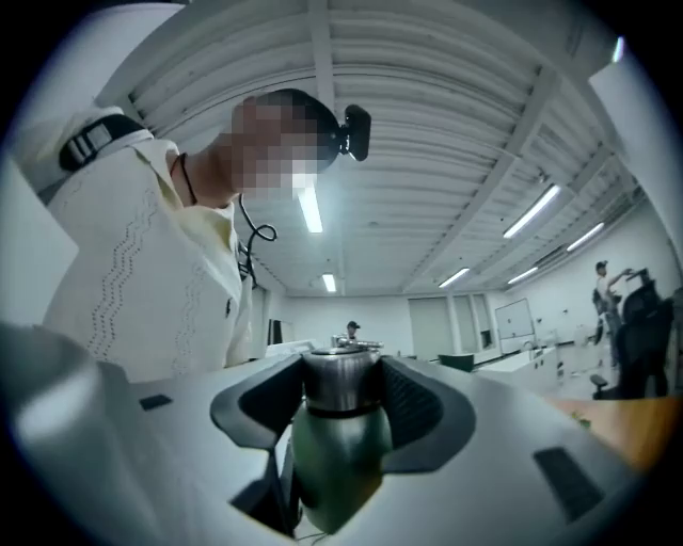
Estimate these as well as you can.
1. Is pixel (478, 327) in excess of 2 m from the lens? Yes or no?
yes
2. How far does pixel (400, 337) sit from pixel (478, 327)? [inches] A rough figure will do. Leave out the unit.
100
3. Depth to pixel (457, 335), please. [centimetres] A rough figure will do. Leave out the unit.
406
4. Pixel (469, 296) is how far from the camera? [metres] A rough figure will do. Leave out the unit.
4.43
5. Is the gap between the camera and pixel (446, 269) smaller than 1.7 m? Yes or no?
no
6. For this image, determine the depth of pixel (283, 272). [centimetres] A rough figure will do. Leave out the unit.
392
